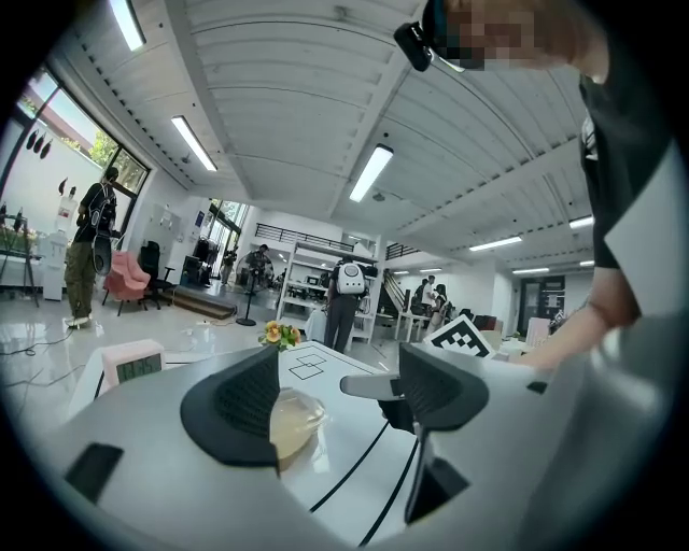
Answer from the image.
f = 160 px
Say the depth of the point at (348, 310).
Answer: Approx. 1.97 m
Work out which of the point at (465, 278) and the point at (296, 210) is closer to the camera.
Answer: The point at (296, 210)
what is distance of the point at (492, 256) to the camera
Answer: Approx. 3.56 m
